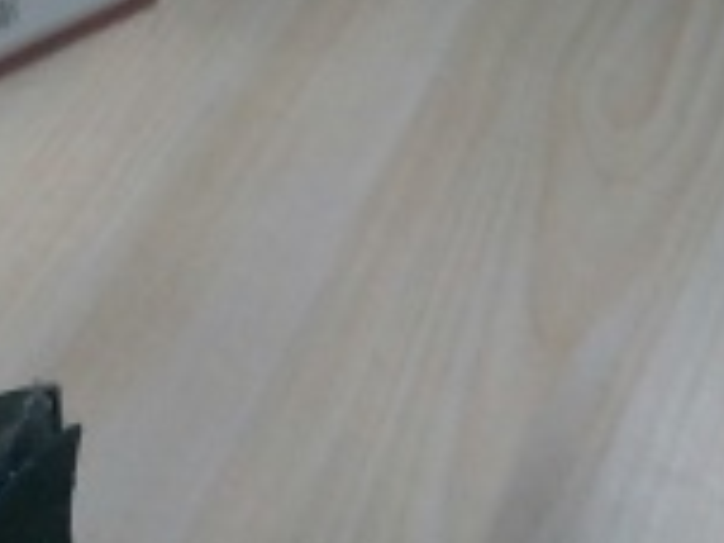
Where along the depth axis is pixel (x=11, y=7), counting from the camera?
17.4 centimeters
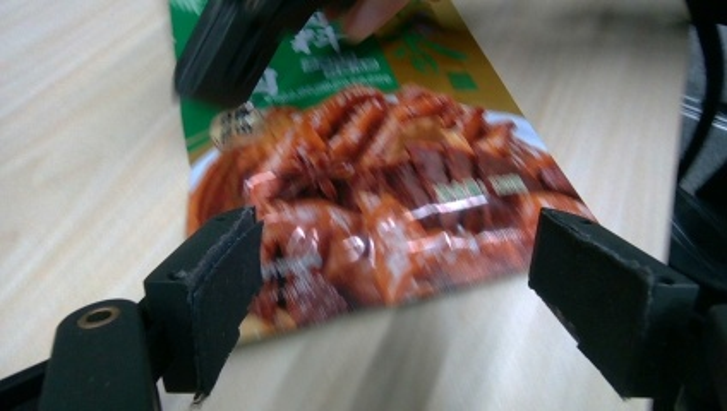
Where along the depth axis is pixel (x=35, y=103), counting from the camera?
17.7 centimeters
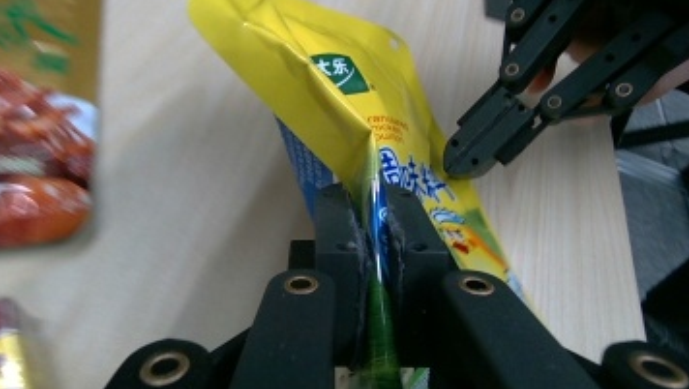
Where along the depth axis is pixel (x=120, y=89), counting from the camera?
20.1 centimeters
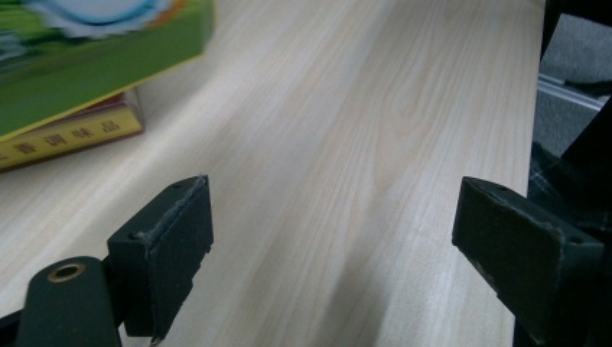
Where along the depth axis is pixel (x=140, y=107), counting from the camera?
16.8 centimeters
